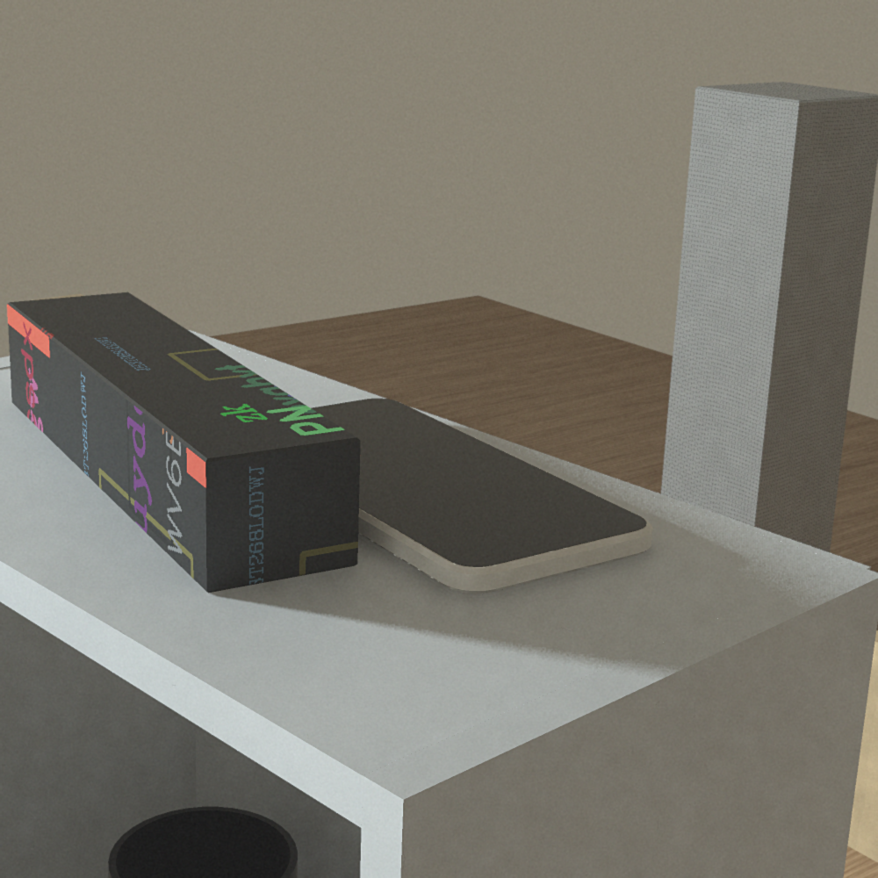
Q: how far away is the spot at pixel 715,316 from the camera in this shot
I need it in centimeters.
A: 335.7
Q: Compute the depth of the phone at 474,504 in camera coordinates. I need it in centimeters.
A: 50.1
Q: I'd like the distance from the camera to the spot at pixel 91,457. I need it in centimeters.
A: 52.7
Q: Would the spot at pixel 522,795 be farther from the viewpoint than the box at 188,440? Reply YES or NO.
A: NO.
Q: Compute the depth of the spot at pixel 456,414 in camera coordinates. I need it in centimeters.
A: 536.2
